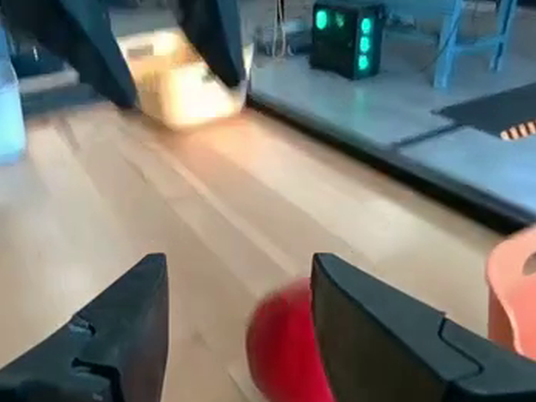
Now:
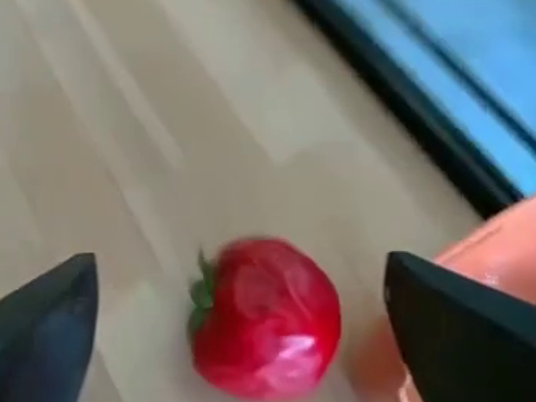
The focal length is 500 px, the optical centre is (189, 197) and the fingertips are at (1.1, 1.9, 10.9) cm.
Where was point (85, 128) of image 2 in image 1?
[212, 251]
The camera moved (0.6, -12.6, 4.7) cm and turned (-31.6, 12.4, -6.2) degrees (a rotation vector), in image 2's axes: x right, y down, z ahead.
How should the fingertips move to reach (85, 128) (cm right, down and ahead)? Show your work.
In image 1: (212, 251)
Lens distortion: small
Corrected for the turn = (212, 251) rotated by (31.6, -12.4, 6.2) degrees = (107, -47)
Disparity in y = -47 − 128 = -175 px
Pixels from centre = -47 − 197 = -244 px
Depth = (focal length × move down − pixels from centre × move ahead) ÷ disparity = (500 × (-12.6) − (-244) × 4.7) ÷ (-175) = (-6300 − (-1146.8)) ÷ (-175) = -5153.2 ÷ (-175) = 29.4 cm
Right of the camera = (x − centre x) × depth ÷ focal length = (85 − 189) × 29.4 ÷ 500 = -6.1 cm
Down from the camera = (y − centre y) × depth ÷ focal length = (128 − 197) × 29.4 ÷ 500 = -4.1 cm
Offset = (right, down, depth) − fingertips = (-6.1, -4.1, 29.4) − (1.1, 1.9, 10.9) = (-7.2, -6.0, 18.5) cm
Between the fingers? no
